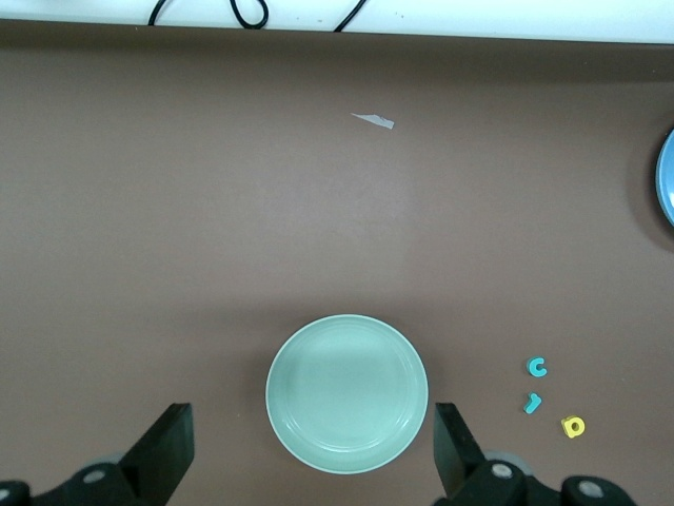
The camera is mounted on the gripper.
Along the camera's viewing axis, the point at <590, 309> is 53 cm out.
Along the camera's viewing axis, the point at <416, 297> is 52 cm out.
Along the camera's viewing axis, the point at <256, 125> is 51 cm out.
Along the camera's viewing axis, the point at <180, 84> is 51 cm out.
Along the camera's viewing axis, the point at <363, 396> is 52 cm out.
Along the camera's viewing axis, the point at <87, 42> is 50 cm out.
